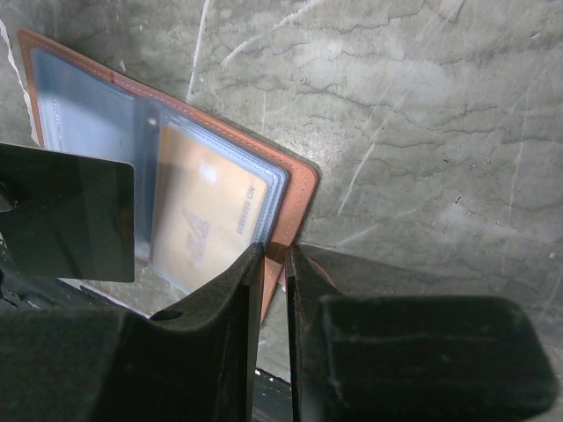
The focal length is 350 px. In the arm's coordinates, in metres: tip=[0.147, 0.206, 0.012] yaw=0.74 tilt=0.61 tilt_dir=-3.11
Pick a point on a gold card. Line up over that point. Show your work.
Gold card: at (208, 198)
Going straight down, the gripper lands at: (280, 247)
Error right in the image ~ -0.035 m
Error up in the image ~ 0.017 m
Image right, in the arm's axes = (cos(yaw), sin(yaw)) = (cos(0.74), sin(0.74)) = (0.738, 0.674)
Image up, in the arm's axes = (-sin(yaw), cos(yaw)) = (-0.674, 0.738)
Move = error right * image right + error up * image up = -0.035 * (0.738, 0.674) + 0.017 * (-0.674, 0.738) = (-0.037, -0.011) m
Target = tip + move = (0.147, 0.206) + (-0.037, -0.011) = (0.110, 0.195) m
Distance to move = sqrt((-0.037)**2 + (-0.011)**2) = 0.039 m
Lined up before moving (within 0.02 m)? 0.039 >= 0.02, so no
